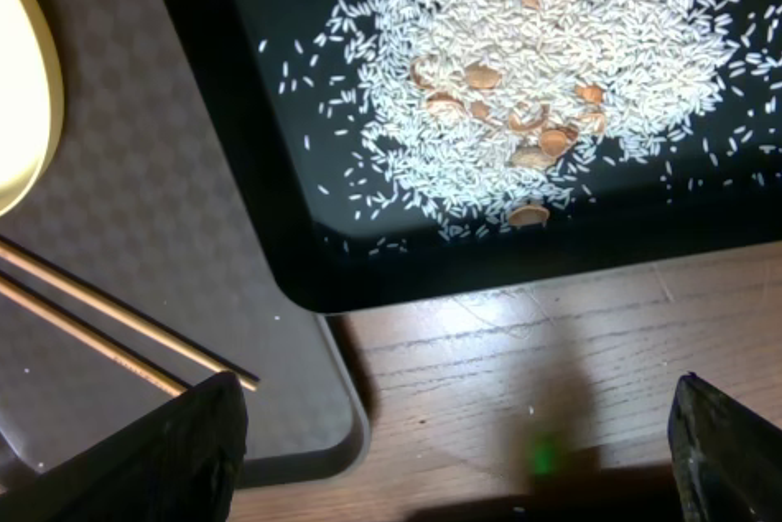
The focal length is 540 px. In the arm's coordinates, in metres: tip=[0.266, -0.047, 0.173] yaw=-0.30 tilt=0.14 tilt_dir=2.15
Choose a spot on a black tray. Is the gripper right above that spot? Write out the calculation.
Black tray: at (651, 221)
Going straight down, the gripper lands at: (492, 173)
Error right in the image ≈ 0.079 m
Error up in the image ≈ -0.021 m
Image right, in the arm's axes = (cos(yaw), sin(yaw)) = (cos(-0.30), sin(-0.30)) = (0.955, -0.296)
Image up, in the arm's axes = (-sin(yaw), cos(yaw)) = (0.296, 0.955)
Move = error right × image right + error up × image up = 0.079 × (0.955, -0.296) + (-0.021) × (0.296, 0.955) = (0.069, -0.043) m
New position = tip + move = (0.266, -0.047) + (0.069, -0.043) = (0.335, -0.090) m
Length of the move = √(0.069² + (-0.043)²) = 0.081 m
Lined up (within 0.02 m)? 0.081 ≥ 0.02, so no
